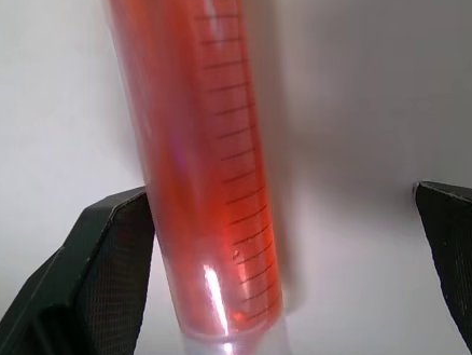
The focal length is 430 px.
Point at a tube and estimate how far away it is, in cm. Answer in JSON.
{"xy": [196, 125], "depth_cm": 7.9}
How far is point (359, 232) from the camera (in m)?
0.11
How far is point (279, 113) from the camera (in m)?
0.10
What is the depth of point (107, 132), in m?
0.11
